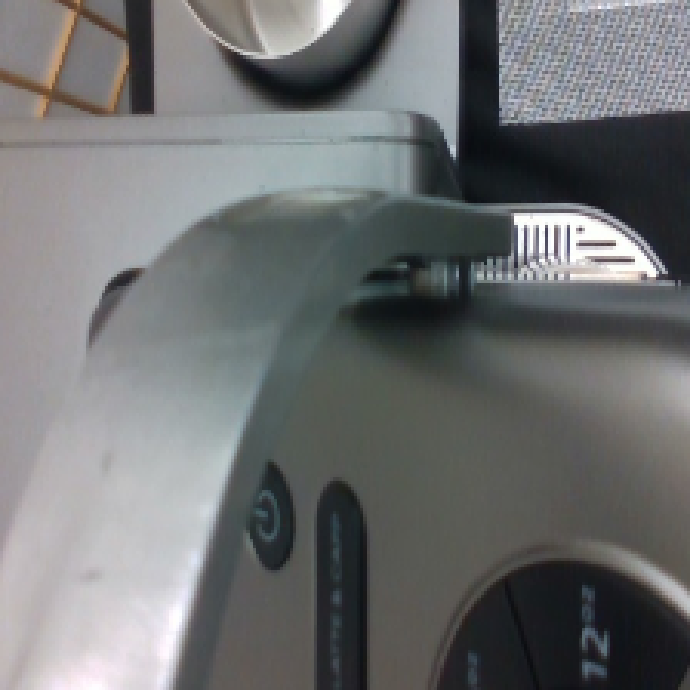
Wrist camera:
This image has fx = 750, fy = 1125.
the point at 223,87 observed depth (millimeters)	348
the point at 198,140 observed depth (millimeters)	222
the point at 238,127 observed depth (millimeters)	215
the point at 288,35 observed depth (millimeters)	389
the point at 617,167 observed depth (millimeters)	442
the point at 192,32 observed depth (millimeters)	350
